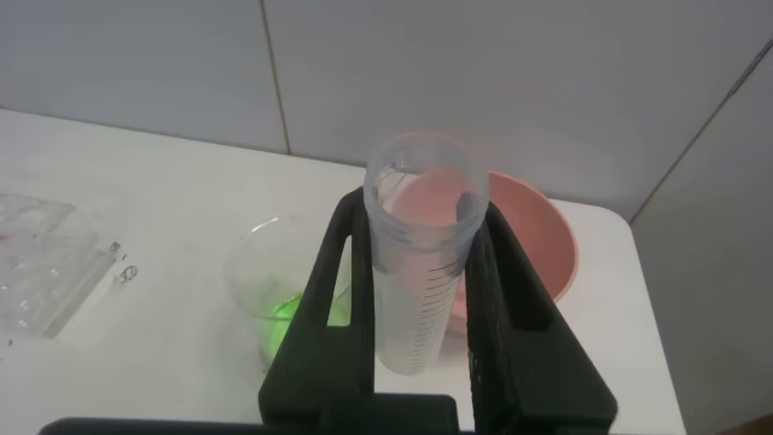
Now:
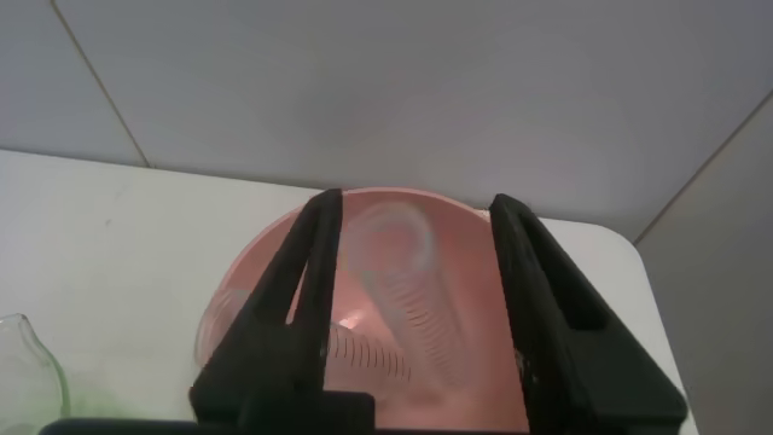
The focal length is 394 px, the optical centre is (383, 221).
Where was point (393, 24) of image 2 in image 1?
[477, 71]
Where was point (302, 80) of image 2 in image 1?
[414, 101]
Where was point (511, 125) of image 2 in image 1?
[545, 133]
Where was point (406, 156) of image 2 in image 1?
[473, 152]
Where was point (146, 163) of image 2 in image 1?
[289, 151]
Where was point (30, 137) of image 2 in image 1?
[213, 131]
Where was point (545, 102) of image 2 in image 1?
[567, 120]
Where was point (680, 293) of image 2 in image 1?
[663, 261]
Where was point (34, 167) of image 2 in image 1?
[214, 151]
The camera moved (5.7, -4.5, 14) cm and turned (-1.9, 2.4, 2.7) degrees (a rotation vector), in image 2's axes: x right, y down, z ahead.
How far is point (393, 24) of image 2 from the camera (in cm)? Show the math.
In image 1: (477, 71)
Lens distortion: small
With the camera's turn undone = (477, 71) rotated by (1.9, -2.4, -2.7) degrees = (453, 53)
Shift in x = 453 - 393 = 60 px
Pixels from centre = 453 - 383 = 70 px
Depth = (focal length × move right - pixels from centre × move ahead) / shift = (394 × 5.7 - 70 × 14) / 60 = (2245.8 - 980) / 60 = 1265.8 / 60 = 21.1 cm
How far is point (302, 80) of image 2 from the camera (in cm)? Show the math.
In image 1: (414, 101)
Lens distortion: small
With the camera's turn undone = (414, 101) rotated by (1.9, -2.4, -2.7) degrees = (392, 86)
Shift in x = 392 - 302 = 90 px
Pixels from centre = 392 - 383 = 9 px
Depth = (focal length × move right - pixels from centre × move ahead) / shift = (394 × 5.7 - 9 × 14) / 90 = (2245.8 - 126) / 90 = 2119.8 / 90 = 23.6 cm
